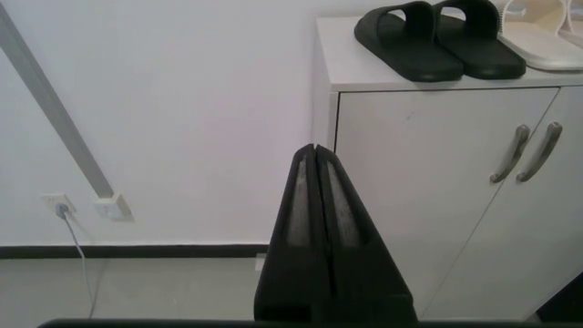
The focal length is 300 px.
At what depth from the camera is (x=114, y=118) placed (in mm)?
607

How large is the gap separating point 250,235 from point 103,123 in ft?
1.530

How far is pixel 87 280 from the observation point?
867 millimetres

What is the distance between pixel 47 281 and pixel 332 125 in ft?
3.353

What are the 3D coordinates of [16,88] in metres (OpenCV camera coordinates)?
(-0.528, -0.153, 0.564)

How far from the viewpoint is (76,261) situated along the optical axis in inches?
35.60

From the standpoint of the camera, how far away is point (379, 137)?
0.325 m

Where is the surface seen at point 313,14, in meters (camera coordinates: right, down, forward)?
(0.042, -0.258, 0.492)

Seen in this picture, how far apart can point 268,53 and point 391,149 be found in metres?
0.309

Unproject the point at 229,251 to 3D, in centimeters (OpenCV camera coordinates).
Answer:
(-18.0, 25.1, 88.4)

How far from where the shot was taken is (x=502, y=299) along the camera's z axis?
0.604m

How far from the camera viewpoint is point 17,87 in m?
0.561

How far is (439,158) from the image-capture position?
34.9 centimetres

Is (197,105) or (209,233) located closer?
(197,105)

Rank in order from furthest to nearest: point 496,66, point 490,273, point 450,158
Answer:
point 490,273
point 450,158
point 496,66

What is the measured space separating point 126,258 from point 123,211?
227 millimetres

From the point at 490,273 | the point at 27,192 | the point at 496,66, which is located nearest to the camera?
the point at 496,66

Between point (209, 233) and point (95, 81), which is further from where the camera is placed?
point (209, 233)

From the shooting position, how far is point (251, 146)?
0.650 metres

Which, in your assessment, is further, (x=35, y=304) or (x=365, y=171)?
(x=35, y=304)

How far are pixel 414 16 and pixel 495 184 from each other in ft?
0.785

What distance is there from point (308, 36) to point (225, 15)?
14.4cm

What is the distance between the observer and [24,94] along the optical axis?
0.570 metres
